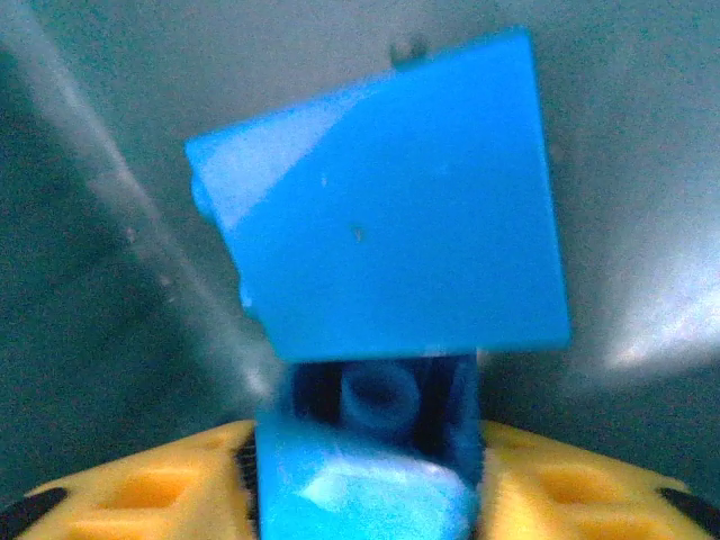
1. Depth estimate for the blue lego at (366, 451), please. A rough figure will do. Use a full sentence.
The camera is separated from the blue lego at (366, 451) by 67 mm.
2. Find the distance between the point at (497, 352) and the camera. A rough figure will do. Use a full sentence.
Along the camera's viewing axis, the point at (497, 352) is 89 mm out.
3. Tell me: the point at (523, 415) or the point at (590, 61), which is nearer the camera? Use a full sentence.
Looking at the point at (523, 415) and the point at (590, 61), what sits nearer the lens is the point at (590, 61).
4. The point at (245, 444) is how far from the camera? A rough figure will do. Use a full sentence.
By my estimate, the point at (245, 444) is 81 mm from the camera.
5. Checking: how far is the point at (9, 416) from my camera right now? A rough figure will do. Tell me briefly.
The camera depth at the point at (9, 416) is 79 mm.
6. How far are the blue lego at (366, 451) and the point at (497, 352) from each other? A rough figure will do. Use a full sentence.
The point at (497, 352) lies at a distance from the blue lego at (366, 451) of about 36 mm.
7. Say how far the point at (590, 61) is from the point at (523, 415). A rough figure will do. Use a full sentence.
The distance from the point at (590, 61) to the point at (523, 415) is 68 mm.
8. From the camera, how far is the point at (257, 47)? A rough figure will do. Use a full sentence.
The point at (257, 47) has a depth from the camera of 75 mm.
